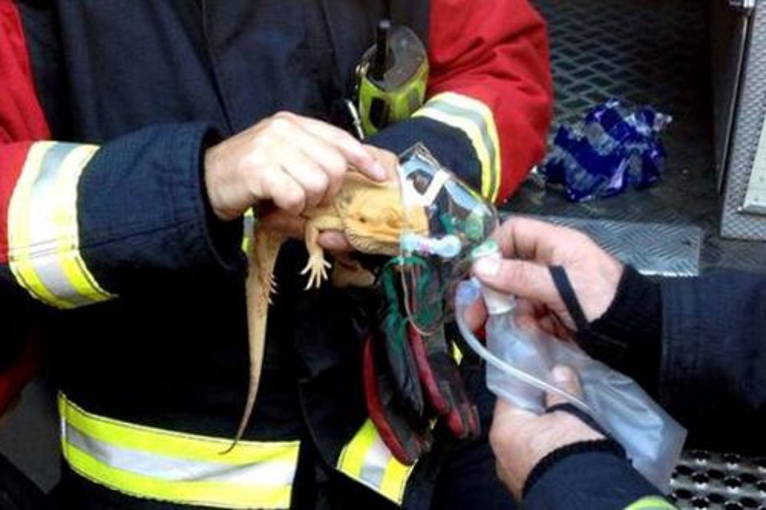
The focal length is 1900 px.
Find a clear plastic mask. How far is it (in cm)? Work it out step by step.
Pixel: (440, 236)
Edges: (432, 155), (432, 330)
Span in the image = 330 - 155 = 175 px
True span ≈ 16.1 cm
Distance = focal length × true span / span in the image = 1900 × 16.1 / 175 = 174.8 cm
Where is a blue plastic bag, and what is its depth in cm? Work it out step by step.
Pixel: (608, 152)
Edges: (546, 178), (671, 120)
Span in the image = √((671 - 546)² + (178 - 120)²) = 138 px
True span ≈ 17.4 cm
Distance = focal length × true span / span in the image = 1900 × 17.4 / 138 = 239.6 cm
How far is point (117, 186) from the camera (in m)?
1.655
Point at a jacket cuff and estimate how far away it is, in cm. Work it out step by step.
Pixel: (152, 209)
Edges: (147, 129), (155, 284)
Span in the image = √((155 - 147)² + (284 - 129)²) = 155 px
True span ≈ 13.4 cm
Distance = focal length × true span / span in the image = 1900 × 13.4 / 155 = 164.3 cm
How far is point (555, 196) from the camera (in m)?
2.389
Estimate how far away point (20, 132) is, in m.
1.746
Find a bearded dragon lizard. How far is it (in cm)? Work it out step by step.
Pixel: (363, 233)
Edges: (235, 444), (394, 181)
Span in the image = √((394 - 235)² + (444 - 181)²) = 307 px
True span ≈ 27.5 cm
Distance = focal length × true span / span in the image = 1900 × 27.5 / 307 = 170.2 cm
